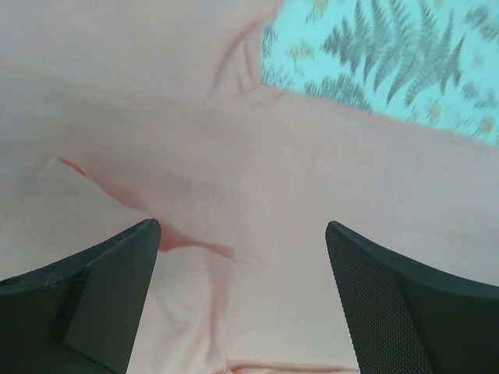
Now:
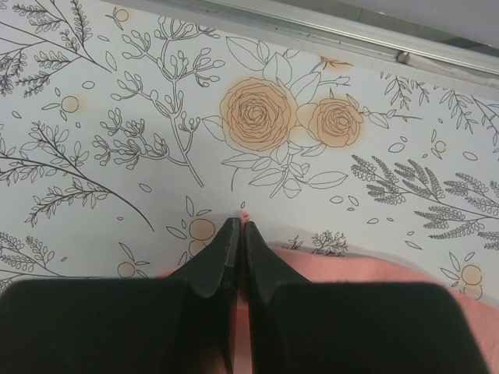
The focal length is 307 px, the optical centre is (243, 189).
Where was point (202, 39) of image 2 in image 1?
out of view
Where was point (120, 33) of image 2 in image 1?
out of view
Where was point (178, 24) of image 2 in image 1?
out of view
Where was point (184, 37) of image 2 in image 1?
out of view
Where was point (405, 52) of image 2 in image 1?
out of view
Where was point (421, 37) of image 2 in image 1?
out of view
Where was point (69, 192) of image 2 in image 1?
out of view
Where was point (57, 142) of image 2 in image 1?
out of view
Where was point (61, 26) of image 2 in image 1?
out of view
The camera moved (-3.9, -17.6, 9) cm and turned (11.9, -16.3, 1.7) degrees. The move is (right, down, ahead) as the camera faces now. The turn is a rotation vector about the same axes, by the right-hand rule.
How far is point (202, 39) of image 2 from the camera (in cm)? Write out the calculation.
In image 1: out of view, so can't triangulate
Depth by eye ≈ 15.9 cm
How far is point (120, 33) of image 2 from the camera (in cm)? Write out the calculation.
In image 1: out of view, so can't triangulate
Depth by eye ≈ 15.9 cm
